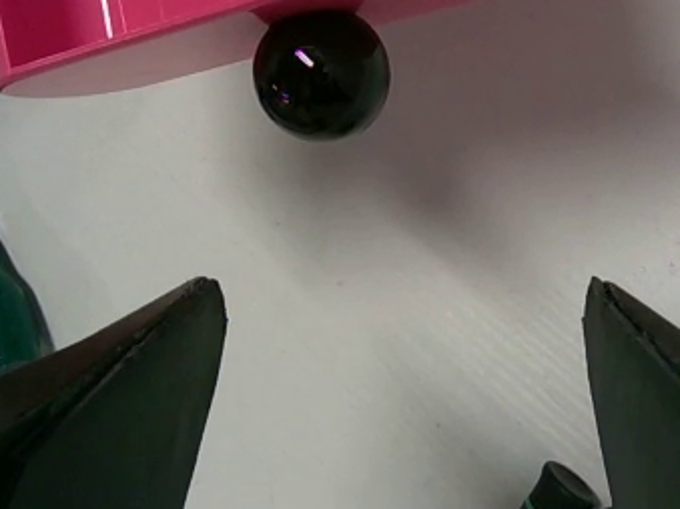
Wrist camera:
Query: need width of the round black knob
Result: 0.03 m
Query: Along the viewing direction, how far away is the round black knob?
1. 0.32 m
2. 0.23 m
3. 0.45 m
4. 0.16 m
Result: 4. 0.16 m
